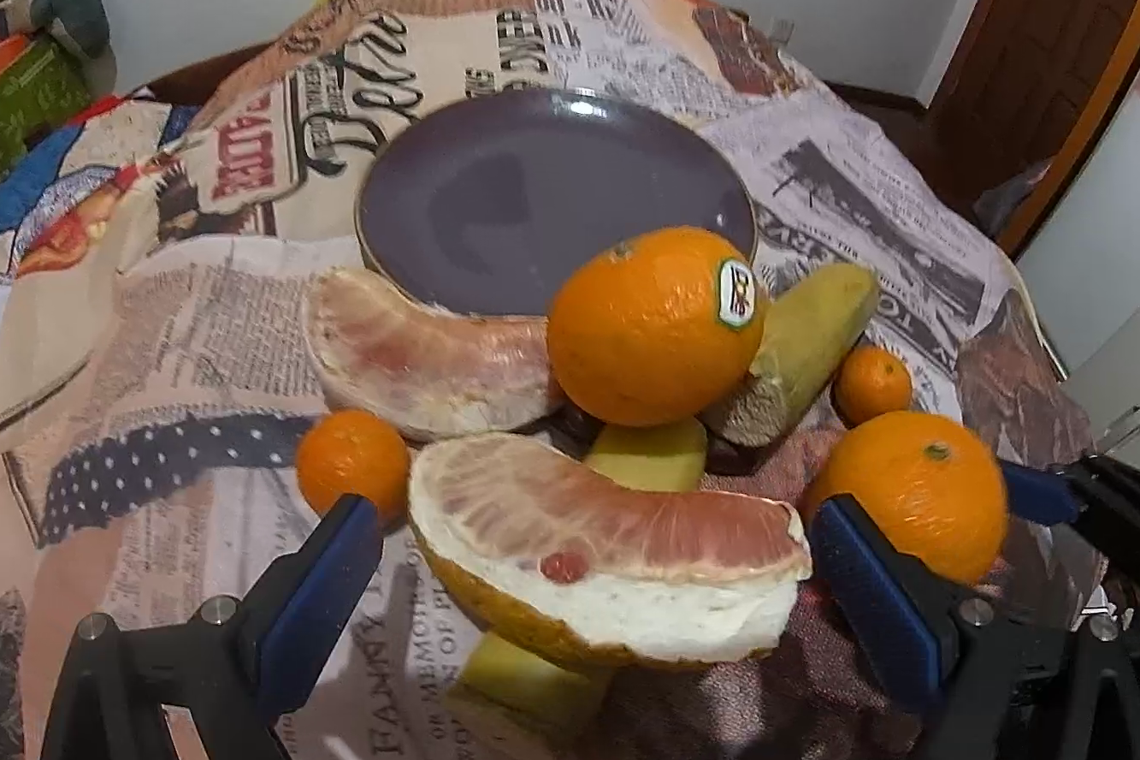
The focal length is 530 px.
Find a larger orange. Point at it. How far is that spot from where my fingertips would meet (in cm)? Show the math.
Where the fingertips would meet: at (599, 487), depth ~ 13.1 cm
Larger orange: at (657, 329), depth ~ 12.4 cm
Ahead = object depth - fingertip depth = 12.4 - 13.1 = -0.7 cm
Right of the fingertips ~ 1.4 cm
Down from the fingertips ~ -4.0 cm
Distance = sqrt(ahead**2 + right**2 + down**2) = sqrt((-0.7)**2 + 1.4**2 + (-4.0)**2) = 4.3 cm
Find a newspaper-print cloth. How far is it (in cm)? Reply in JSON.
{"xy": [153, 394], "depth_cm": 14.8}
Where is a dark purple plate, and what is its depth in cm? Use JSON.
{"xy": [505, 190], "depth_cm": 25.8}
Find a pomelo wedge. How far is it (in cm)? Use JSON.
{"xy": [434, 371], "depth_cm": 16.8}
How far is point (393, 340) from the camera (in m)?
0.165
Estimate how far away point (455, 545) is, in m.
0.110
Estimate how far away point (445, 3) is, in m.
0.434
